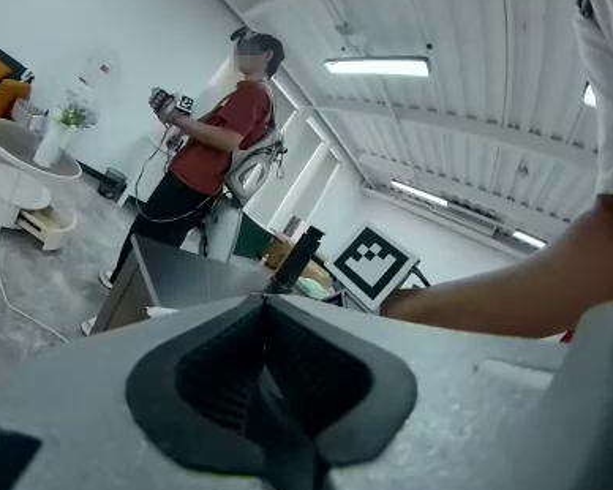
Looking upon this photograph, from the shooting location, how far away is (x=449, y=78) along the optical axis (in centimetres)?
192.8

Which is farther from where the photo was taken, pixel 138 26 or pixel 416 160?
pixel 416 160

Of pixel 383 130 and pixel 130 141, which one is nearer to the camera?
pixel 130 141

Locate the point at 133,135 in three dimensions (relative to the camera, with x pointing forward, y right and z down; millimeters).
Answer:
(2108, -2013, -1196)

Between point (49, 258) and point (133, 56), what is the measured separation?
91.46 inches

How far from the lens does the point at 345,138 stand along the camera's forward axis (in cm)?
447.9

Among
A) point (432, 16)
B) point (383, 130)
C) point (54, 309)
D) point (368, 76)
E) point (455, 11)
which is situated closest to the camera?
point (54, 309)

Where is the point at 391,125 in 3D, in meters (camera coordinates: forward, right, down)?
(3.423, 1.404, -1.803)

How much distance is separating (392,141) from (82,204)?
4457mm

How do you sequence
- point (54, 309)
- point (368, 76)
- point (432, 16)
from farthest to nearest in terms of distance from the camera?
point (368, 76), point (432, 16), point (54, 309)

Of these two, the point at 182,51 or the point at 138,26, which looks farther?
the point at 182,51

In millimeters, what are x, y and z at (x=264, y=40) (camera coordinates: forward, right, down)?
(836, -166, -948)

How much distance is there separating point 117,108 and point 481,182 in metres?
5.304

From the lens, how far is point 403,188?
15.306 feet

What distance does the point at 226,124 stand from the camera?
2.593ft

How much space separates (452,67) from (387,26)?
0.754 metres

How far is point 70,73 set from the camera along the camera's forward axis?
4.120 ft

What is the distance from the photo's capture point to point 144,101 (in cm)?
198.5

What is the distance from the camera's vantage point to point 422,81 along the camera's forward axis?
7.122 ft

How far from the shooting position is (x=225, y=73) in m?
2.463

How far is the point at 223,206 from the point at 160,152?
184.2 cm

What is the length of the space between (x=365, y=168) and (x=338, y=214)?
1.271 meters

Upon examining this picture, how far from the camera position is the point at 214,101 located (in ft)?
8.480
